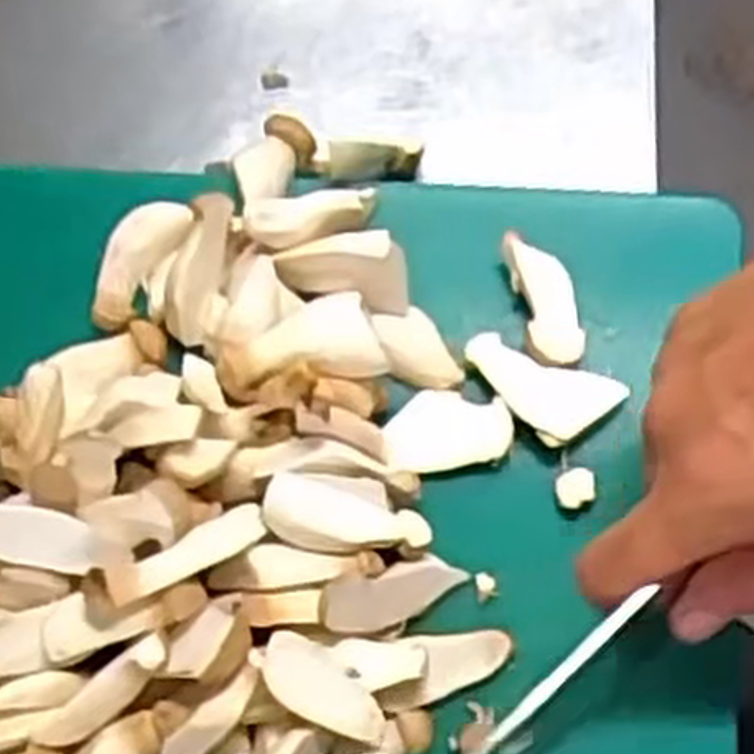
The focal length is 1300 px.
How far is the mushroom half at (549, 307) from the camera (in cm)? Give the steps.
Opposite edges: (518, 233), (557, 367)
True size ≈ 4.6 cm
Size in the image = √((557 − 518)² + (367 − 233)²) = 140 px
Distance = focal length × true size ÷ size in the image = 1300 × 4.6 ÷ 140 = 42.7 cm
